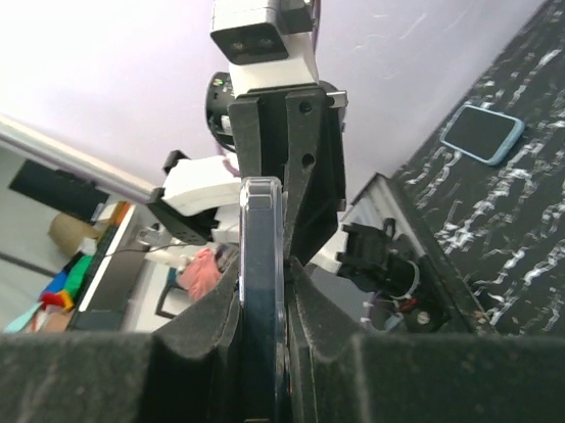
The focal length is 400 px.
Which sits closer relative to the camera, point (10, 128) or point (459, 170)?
point (459, 170)

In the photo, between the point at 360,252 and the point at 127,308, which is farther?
the point at 127,308

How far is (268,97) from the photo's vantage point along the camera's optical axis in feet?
0.850

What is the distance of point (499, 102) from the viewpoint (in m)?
0.657

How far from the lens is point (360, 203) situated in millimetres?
907

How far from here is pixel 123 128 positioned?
796 millimetres

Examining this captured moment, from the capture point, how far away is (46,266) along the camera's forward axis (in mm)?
2923

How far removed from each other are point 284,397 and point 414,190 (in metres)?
0.706

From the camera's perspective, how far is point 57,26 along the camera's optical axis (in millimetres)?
688

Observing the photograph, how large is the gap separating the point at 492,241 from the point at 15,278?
3.125m

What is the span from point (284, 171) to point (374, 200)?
2.092 feet

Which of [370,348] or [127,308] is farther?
[127,308]

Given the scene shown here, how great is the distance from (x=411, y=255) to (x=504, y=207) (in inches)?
6.79

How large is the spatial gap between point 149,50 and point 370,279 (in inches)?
21.87

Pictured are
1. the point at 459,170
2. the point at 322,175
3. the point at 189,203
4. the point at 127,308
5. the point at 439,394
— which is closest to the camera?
the point at 439,394

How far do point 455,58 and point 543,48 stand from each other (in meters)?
0.160

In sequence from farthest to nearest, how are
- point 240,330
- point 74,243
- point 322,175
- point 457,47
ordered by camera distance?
point 74,243 → point 457,47 → point 322,175 → point 240,330

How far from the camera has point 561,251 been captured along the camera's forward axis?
46.0cm

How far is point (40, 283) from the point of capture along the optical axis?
9.266ft

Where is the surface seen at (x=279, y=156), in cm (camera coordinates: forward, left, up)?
(26.8, 0.2, 3.7)

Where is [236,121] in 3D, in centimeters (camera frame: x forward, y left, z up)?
(26.0, 3.0, 5.9)

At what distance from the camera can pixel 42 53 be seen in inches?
27.96

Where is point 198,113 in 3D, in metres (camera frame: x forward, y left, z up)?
(0.789, 0.166, 0.194)
